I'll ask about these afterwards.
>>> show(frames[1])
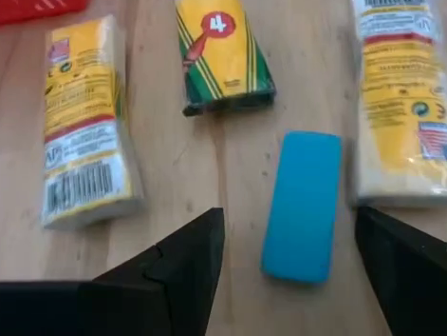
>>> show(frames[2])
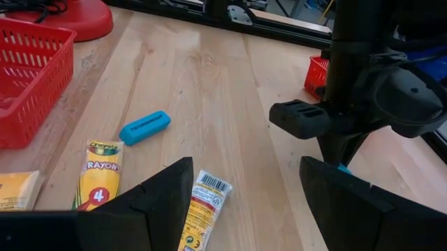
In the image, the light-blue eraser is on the left.
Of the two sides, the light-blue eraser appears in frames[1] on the right.
